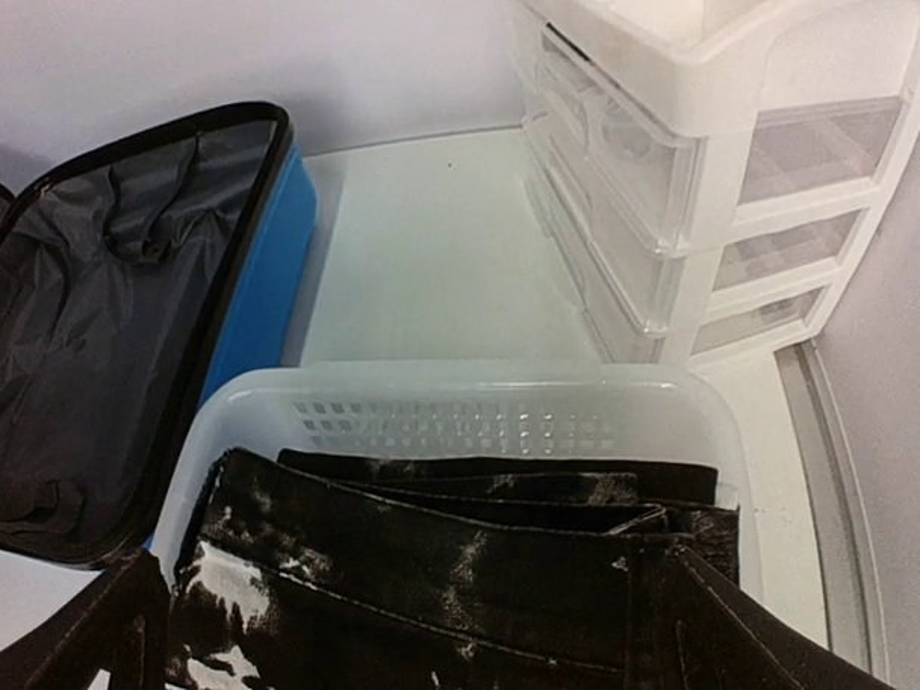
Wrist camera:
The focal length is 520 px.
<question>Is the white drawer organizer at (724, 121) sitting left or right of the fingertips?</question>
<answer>For the white drawer organizer at (724, 121), it's right.</answer>
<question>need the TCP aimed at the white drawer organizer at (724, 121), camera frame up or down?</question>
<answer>Should be up.</answer>
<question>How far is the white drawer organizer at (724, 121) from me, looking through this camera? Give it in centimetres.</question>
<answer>16.2 centimetres.</answer>
